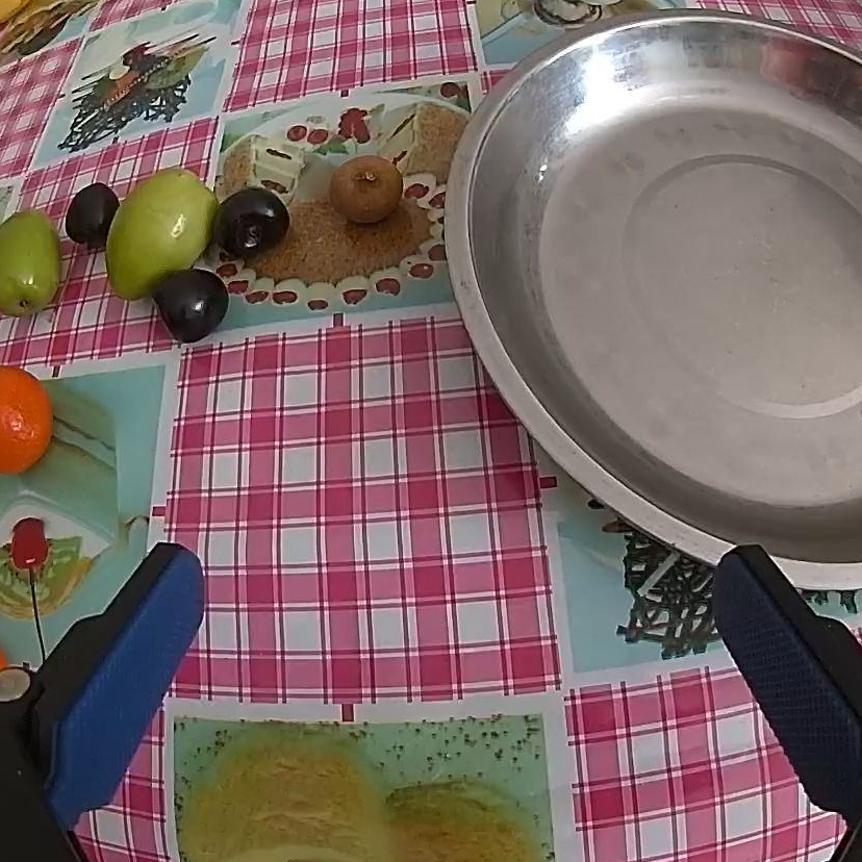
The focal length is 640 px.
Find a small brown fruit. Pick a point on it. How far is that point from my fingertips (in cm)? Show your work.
Where the fingertips would meet: at (459, 548), depth ≈ 12.9 cm
Small brown fruit: at (366, 189), depth ≈ 21.4 cm
Forward = object depth − fingertip depth = 21.4 − 12.9 = 8.5 cm
Right of the fingertips ≈ -3.1 cm
Down from the fingertips ≈ -10.0 cm
Total distance = √(forward² + right² + down²) = √(8.5² + (-3.1)² + (-10.0)²) = 13.5 cm
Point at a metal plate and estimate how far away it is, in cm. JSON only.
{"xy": [743, 279], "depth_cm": 20.9}
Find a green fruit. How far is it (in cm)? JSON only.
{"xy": [165, 222], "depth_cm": 20.5}
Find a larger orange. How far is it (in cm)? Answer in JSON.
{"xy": [2, 414], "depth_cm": 18.0}
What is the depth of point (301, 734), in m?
0.158
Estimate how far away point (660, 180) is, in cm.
22.9
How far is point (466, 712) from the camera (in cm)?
15.8
